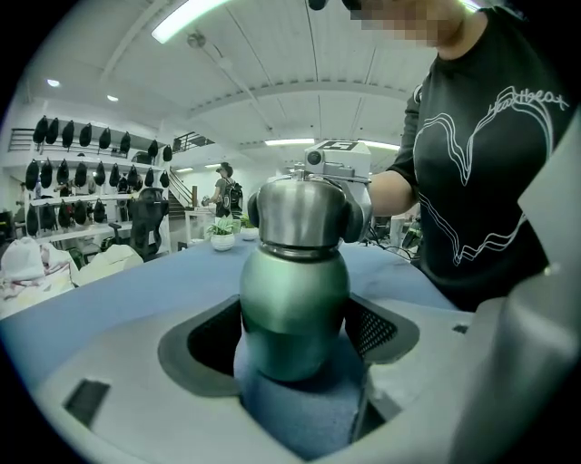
I'd like to know which is nearer the camera: the surface at (201, 261) or the surface at (217, 244). Answer in JSON.
Answer:
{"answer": "surface at (201, 261)"}
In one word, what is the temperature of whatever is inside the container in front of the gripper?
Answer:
Unknown
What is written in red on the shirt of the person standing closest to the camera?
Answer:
The lettering is white, reading "Heartbeat".
Of the shiny steel lid near (304, 213) and the surface at (309, 124), which has the smaller depth? Answer in JSON.
Answer:
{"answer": "shiny steel lid near (304, 213)"}
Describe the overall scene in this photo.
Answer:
A fisheye view shows a gripper in front of a rounded metallic container on a blue surface, with a person in a dark shirt standing at the right. Behind them is a bright, white-ceilinged workspace with rows of dark items on a rack, an office chair, a small potted plant and another person wearing a backpack.
